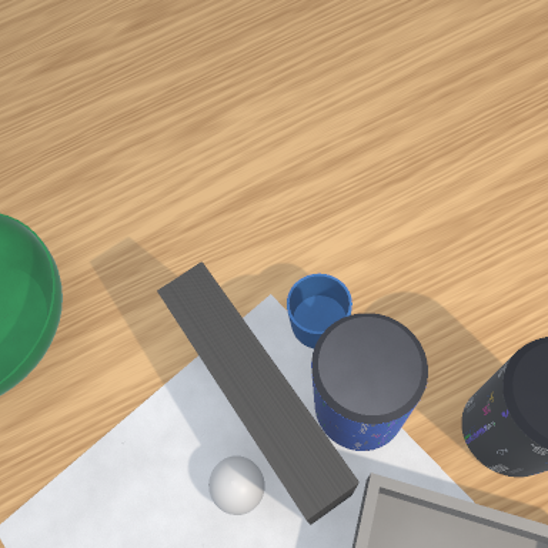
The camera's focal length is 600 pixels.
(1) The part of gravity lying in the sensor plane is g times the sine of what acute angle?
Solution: About 24 degrees
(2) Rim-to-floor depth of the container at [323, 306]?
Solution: About 39 millimeters
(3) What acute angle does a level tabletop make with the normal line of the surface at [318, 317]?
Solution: About 90 degrees
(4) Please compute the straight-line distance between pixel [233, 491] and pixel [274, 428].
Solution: About 82 millimeters
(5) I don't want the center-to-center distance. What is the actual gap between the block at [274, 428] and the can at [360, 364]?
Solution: About 9 millimeters
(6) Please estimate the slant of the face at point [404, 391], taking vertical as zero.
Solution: About 89 degrees
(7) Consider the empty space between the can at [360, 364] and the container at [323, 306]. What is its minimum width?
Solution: About 16 millimeters
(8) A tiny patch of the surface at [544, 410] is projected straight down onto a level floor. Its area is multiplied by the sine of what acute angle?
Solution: About 90 degrees
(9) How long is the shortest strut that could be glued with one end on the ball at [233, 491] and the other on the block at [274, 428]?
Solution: About 9 millimeters
